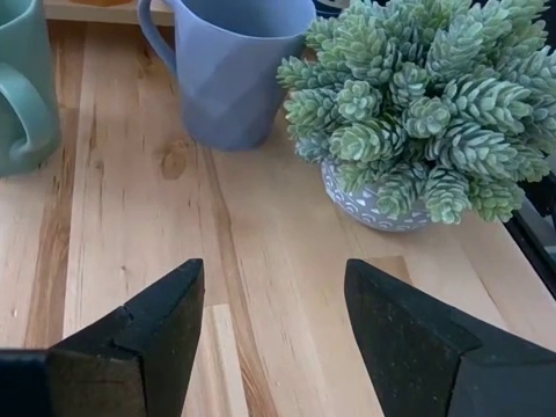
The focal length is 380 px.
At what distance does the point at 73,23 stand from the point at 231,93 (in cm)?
21.3

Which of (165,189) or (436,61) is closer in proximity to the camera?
(436,61)

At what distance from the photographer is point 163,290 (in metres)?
0.081

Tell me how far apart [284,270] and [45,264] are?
14.0cm

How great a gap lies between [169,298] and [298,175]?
22.0 cm

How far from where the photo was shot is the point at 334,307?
0.231 meters

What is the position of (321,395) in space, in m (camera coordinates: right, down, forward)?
(0.023, 0.099, 0.199)

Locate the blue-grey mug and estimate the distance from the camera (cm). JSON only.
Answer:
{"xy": [225, 64], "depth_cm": 22.1}

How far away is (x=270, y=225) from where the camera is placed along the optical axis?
25.6 centimetres

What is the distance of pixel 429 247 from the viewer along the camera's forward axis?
278 millimetres

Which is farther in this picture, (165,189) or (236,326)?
(165,189)

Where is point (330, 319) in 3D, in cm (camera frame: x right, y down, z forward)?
(3.1, 6.6, 22.6)

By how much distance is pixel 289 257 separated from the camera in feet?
0.800

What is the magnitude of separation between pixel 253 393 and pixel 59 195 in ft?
0.550

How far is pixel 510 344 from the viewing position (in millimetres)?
65

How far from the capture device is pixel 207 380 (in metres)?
0.188

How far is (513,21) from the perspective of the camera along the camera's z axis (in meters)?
0.190
